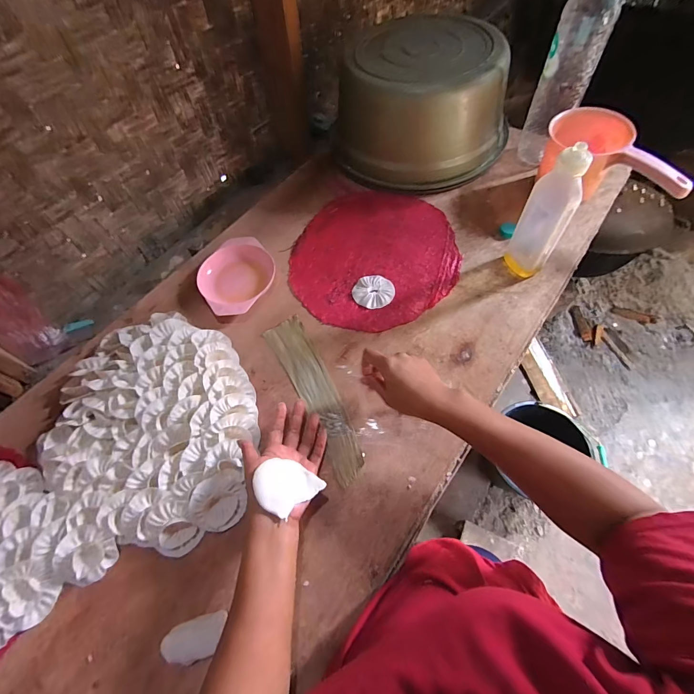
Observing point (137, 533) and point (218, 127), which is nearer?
point (137, 533)

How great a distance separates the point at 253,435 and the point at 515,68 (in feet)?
6.91

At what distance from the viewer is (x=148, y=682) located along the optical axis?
403mm

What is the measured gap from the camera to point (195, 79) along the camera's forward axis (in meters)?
0.74

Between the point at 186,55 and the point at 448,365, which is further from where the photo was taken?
the point at 186,55

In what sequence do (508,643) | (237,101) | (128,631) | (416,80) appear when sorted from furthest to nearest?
(237,101) > (416,80) > (128,631) > (508,643)

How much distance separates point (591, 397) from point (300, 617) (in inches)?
60.23

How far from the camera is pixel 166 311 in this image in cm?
68.3

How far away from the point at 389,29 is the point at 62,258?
33.58 inches

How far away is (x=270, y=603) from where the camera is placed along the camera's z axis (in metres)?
0.36

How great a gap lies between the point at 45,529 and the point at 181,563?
0.625 feet

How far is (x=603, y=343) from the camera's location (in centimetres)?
160.2

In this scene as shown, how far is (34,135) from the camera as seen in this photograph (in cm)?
58.9

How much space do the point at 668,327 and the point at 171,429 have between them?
2.02m

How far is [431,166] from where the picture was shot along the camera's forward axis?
794 mm

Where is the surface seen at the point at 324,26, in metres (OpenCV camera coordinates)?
(-0.058, -0.821, 0.906)

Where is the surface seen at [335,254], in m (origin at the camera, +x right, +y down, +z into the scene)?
(-0.023, -0.188, 0.721)

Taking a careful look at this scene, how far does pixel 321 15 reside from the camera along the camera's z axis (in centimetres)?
87.6

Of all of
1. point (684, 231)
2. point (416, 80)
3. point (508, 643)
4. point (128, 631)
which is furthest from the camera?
point (684, 231)

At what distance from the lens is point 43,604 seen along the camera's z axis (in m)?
0.45

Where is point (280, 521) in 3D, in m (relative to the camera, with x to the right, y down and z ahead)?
(-0.076, 0.200, 0.404)

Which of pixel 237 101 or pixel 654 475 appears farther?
pixel 654 475

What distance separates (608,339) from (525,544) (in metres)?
0.99
